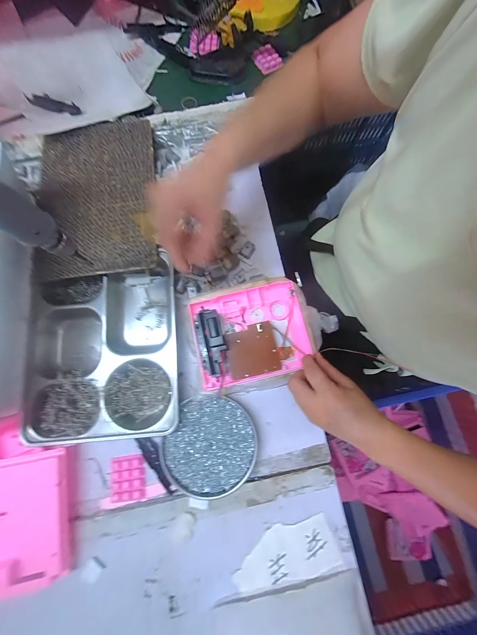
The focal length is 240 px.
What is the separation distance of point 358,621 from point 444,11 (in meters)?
0.594

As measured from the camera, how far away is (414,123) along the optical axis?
204 millimetres

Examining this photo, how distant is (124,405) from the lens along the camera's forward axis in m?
0.346

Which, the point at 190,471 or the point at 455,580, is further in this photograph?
the point at 455,580

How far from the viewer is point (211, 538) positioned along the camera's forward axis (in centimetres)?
32.6

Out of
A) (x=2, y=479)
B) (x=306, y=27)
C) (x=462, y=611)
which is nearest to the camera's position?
(x=2, y=479)

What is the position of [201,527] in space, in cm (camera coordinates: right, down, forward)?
(-5.2, 29.6, 33.0)

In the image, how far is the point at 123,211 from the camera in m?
0.384

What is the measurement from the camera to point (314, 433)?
366 millimetres

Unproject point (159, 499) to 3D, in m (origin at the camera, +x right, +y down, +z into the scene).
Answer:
(-0.115, 0.264, 0.341)

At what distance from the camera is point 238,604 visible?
1.013ft

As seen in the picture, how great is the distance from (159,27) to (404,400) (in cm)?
103.6

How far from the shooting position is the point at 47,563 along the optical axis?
29.7 centimetres

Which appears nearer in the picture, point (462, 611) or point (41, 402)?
point (41, 402)

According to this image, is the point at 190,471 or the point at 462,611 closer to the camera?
the point at 190,471

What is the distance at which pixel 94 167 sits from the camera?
40.5cm

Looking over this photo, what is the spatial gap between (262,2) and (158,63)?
0.837ft

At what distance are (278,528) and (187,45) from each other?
0.905 metres

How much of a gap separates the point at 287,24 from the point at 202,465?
890mm

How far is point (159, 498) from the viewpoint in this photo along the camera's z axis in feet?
1.118

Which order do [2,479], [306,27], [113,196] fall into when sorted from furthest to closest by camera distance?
[306,27] > [113,196] > [2,479]

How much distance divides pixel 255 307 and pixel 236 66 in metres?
0.516

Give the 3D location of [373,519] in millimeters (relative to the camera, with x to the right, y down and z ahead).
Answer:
(638, 956, 1114)
